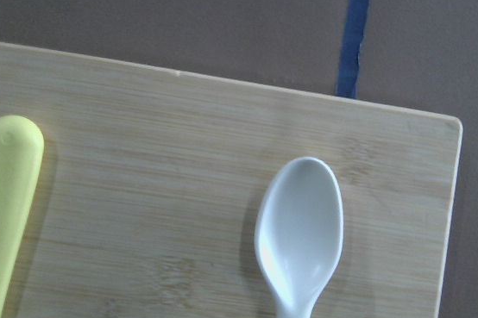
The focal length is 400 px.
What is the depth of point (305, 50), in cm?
17.9
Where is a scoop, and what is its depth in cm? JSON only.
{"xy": [300, 218], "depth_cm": 15.5}
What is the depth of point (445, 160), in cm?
16.6
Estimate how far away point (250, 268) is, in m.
0.16
